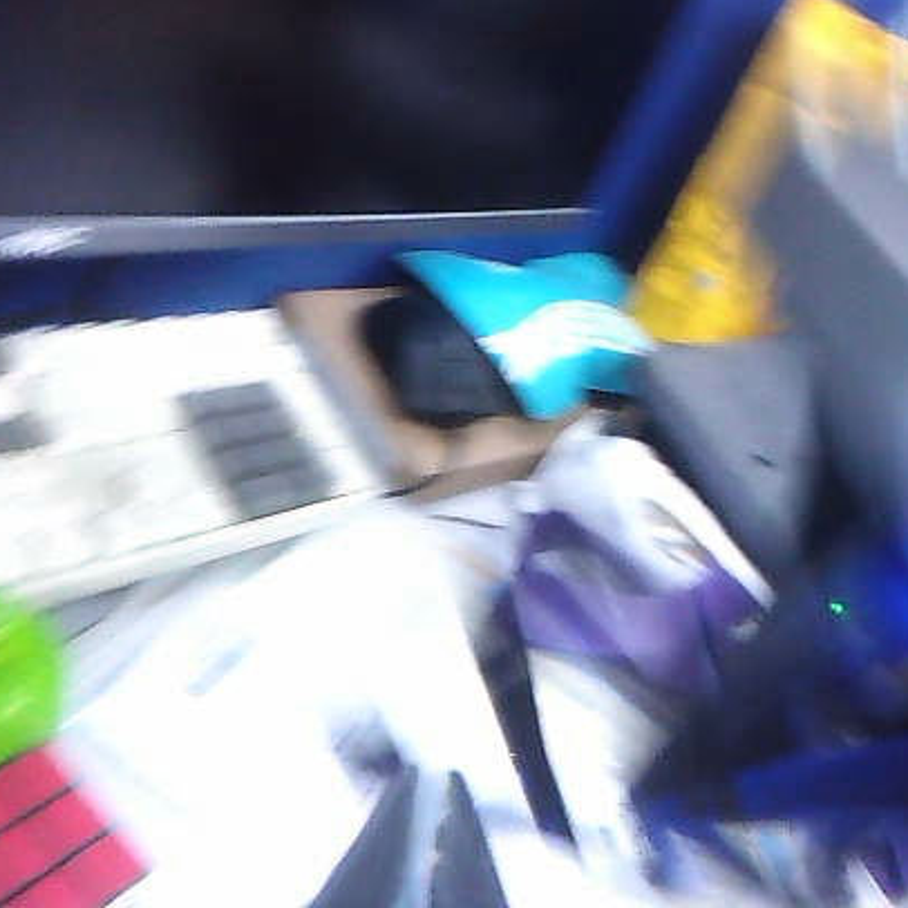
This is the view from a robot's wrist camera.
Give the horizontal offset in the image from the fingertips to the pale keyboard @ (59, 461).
I'd say 199 millimetres to the left.

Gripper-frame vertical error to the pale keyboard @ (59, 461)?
It's 170 millimetres down.

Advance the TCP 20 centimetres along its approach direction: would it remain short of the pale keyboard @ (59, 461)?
yes

